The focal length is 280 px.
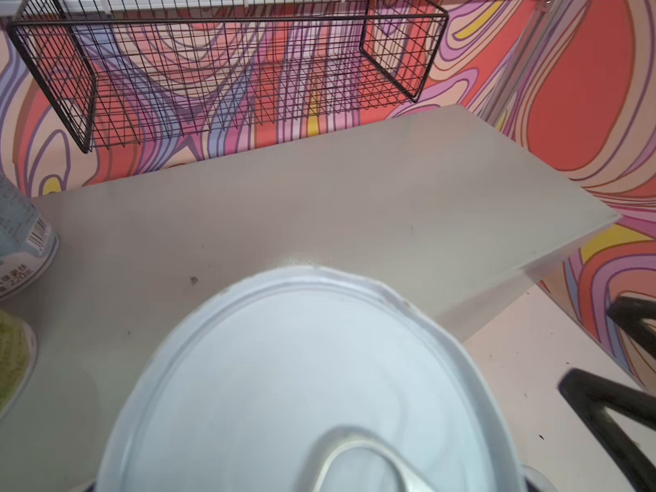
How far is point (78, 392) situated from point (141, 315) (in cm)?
4.5

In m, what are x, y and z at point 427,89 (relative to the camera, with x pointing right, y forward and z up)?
(0.205, 0.589, 0.307)

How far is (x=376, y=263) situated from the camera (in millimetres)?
209

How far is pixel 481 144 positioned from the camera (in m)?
0.322

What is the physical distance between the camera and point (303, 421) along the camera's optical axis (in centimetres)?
7.3

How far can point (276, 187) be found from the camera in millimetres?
248

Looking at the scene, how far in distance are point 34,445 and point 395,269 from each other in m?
0.222

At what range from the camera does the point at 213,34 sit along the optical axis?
1.178ft

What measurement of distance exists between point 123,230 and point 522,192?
352 mm

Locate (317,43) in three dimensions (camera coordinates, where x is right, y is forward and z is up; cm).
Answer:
(-1.9, 42.9, 30.0)

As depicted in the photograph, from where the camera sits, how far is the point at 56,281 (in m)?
0.171

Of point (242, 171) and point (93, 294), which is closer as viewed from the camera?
point (93, 294)

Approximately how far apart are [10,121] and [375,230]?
47.3cm

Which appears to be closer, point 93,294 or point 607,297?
point 93,294

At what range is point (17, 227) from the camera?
0.510ft

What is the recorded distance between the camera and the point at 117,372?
145 millimetres

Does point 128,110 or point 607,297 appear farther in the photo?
point 607,297
